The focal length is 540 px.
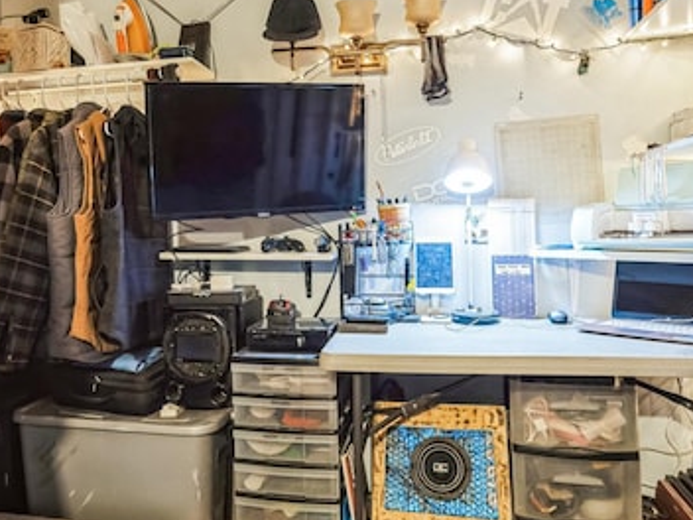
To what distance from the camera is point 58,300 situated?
5.78 feet

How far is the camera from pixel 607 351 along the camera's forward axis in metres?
1.63

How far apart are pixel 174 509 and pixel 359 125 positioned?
1.59 m

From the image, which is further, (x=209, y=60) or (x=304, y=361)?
(x=209, y=60)

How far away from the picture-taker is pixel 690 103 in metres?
2.22

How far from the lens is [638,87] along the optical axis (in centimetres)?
223

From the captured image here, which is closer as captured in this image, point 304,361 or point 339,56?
point 304,361

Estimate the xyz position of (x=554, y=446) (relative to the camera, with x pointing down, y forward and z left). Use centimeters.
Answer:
(58, 181, -64)

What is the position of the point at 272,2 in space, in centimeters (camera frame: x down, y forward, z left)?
(-114, 229, 33)

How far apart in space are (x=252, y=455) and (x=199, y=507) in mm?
256

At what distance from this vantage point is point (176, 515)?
187cm

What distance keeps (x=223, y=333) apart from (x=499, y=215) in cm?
120

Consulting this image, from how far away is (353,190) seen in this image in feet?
7.26

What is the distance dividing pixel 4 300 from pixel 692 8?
8.31ft

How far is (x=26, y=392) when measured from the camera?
201cm

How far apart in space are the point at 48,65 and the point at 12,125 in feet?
1.26

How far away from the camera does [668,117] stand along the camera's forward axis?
7.28 feet

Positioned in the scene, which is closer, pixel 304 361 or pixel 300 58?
pixel 304 361

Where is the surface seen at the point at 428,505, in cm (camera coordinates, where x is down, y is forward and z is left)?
(84, 195, -27)

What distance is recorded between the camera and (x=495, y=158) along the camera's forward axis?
7.59 feet

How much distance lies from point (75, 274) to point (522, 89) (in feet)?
6.20
